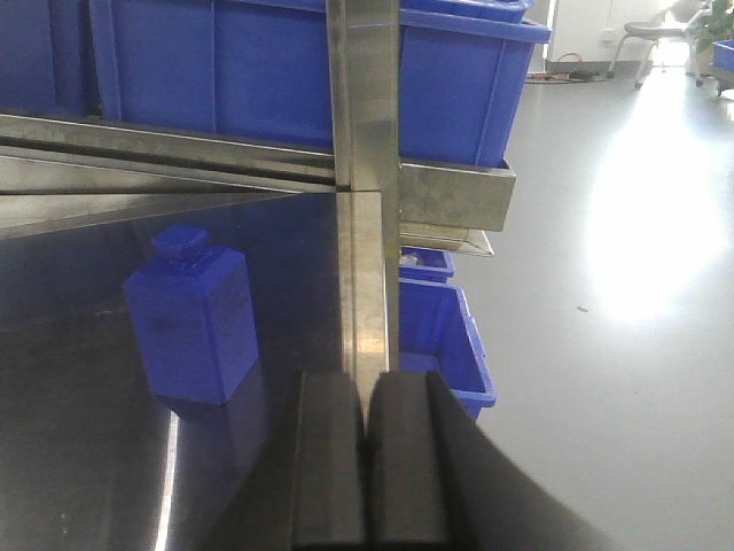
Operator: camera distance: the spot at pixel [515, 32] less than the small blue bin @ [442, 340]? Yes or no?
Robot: yes
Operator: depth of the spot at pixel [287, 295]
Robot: approximately 38.6 centimeters
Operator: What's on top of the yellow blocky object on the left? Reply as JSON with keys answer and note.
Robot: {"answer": "a rounded knob or cap", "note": "the object is blue, not yellow"}
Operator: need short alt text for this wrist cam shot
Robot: Gripper view of a workspace with a blue capped object and blue bins along a metal frame.
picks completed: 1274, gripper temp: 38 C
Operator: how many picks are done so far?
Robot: 1274 picks
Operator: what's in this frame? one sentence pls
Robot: A gripper's dark fingers point at a dark surface holding a blue block-like object with a rounded knob on top, with blue plastic bins, metal framing and a grey floor around it.
